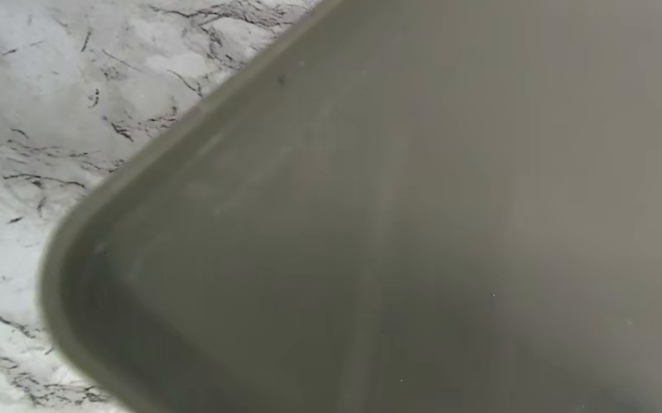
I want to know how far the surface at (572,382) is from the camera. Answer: Roughly 8.7 cm from the viewpoint.
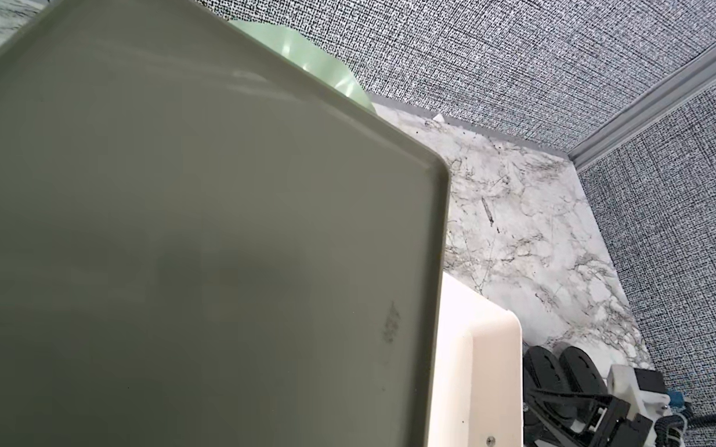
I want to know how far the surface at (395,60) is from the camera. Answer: Roughly 57.8 cm from the viewpoint.
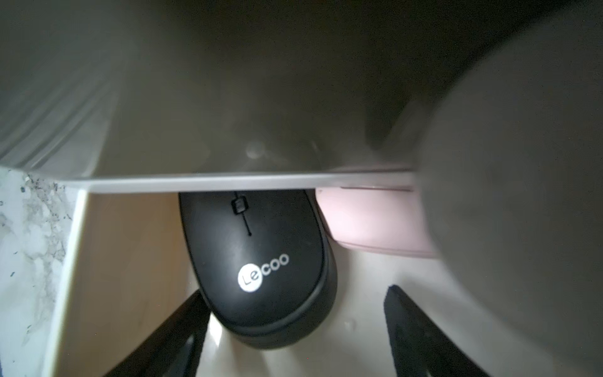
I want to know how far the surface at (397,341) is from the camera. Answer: Roughly 8.6 cm from the viewpoint.
